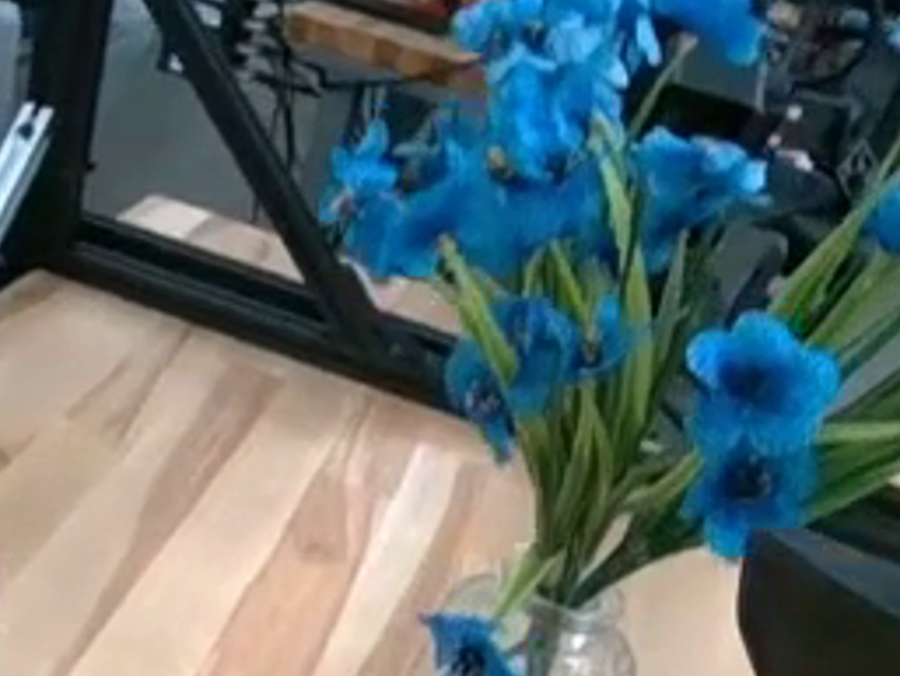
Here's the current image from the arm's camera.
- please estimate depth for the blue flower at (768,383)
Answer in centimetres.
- Maybe 26.4 centimeters.
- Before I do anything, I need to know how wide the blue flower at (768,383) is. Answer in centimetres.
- Close to 3.0 centimeters.
